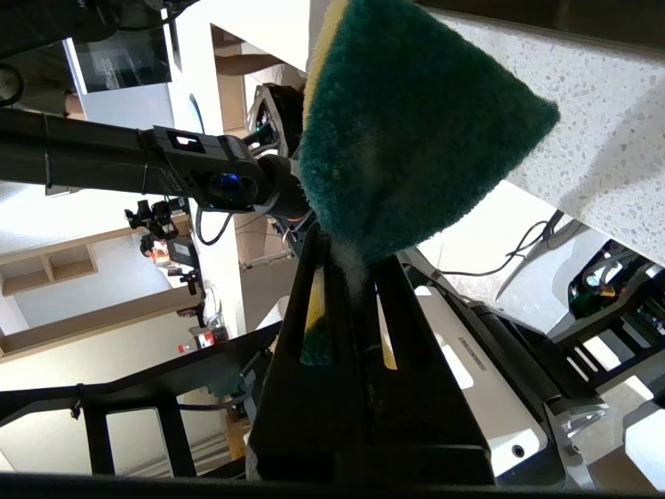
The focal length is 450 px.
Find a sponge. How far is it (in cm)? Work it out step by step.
Location: (426, 122)
Edges: (308, 199), (466, 41)
Size in pixels = √((466 − 308)² + (199 − 41)²) = 223 px
True size ≈ 4.5 cm
Distance = focal length × true size ÷ size in pixels = 450 × 4.5 ÷ 223 = 9.1 cm
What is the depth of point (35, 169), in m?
0.43
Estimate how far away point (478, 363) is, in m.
0.44
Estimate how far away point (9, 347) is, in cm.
350.2
